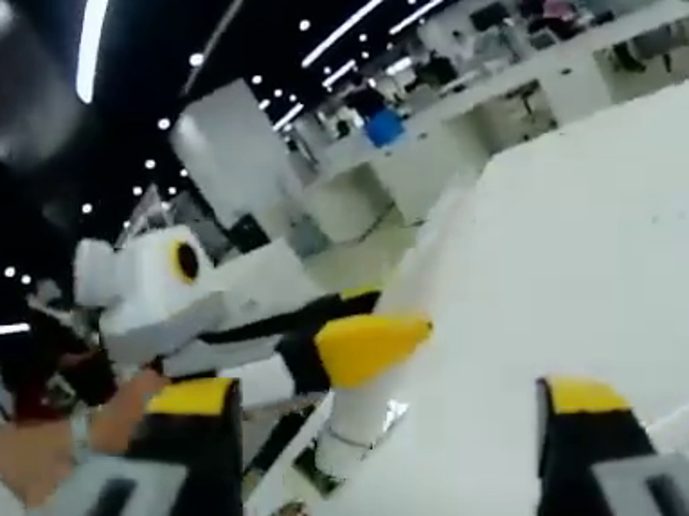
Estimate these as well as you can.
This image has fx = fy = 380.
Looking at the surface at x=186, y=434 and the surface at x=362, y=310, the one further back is the surface at x=362, y=310.
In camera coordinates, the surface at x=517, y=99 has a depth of 11.6 ft.
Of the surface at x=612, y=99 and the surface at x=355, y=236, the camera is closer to the surface at x=612, y=99.
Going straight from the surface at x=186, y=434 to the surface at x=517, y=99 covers 14.2 ft.
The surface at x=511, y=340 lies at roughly 1.4 ft from the camera.
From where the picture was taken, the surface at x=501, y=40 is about 14.4 ft away.
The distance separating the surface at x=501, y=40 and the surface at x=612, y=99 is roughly 11.7 ft.
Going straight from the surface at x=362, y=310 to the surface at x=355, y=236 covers 12.0 ft.
